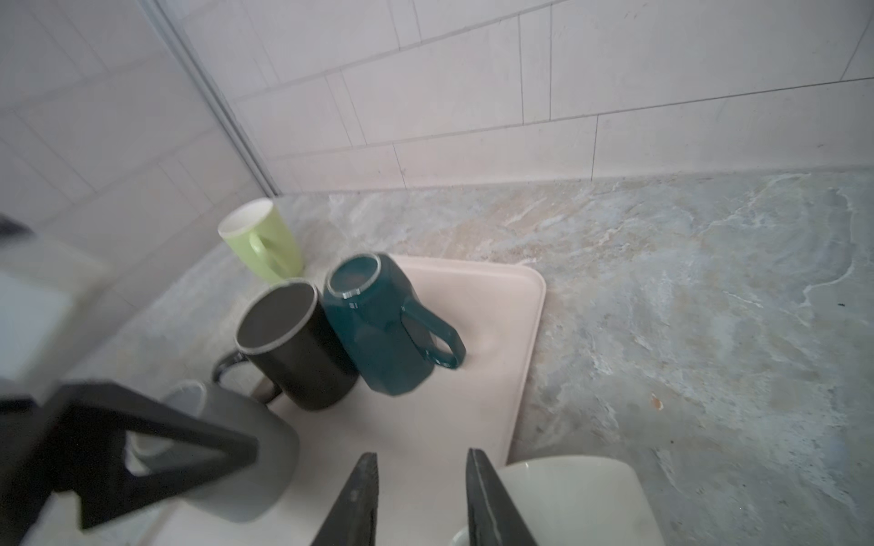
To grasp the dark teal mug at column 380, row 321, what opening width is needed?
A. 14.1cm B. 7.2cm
B
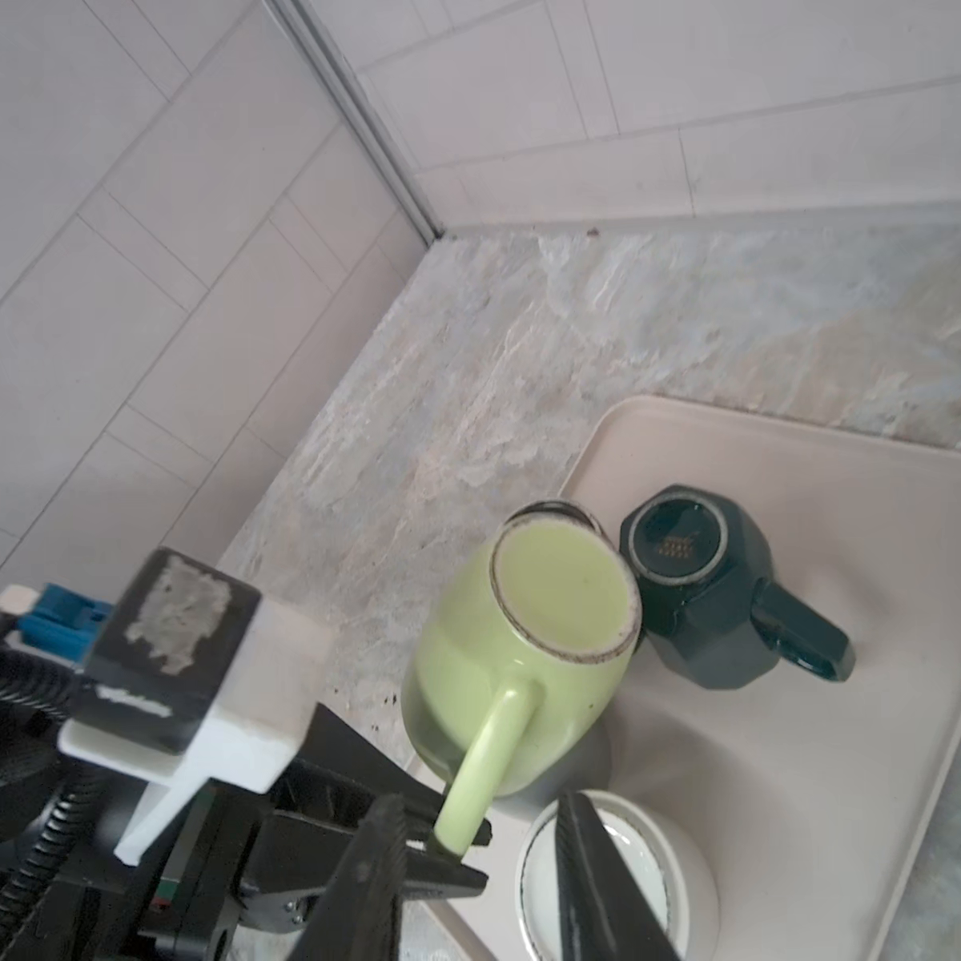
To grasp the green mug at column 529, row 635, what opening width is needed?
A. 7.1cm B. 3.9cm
A
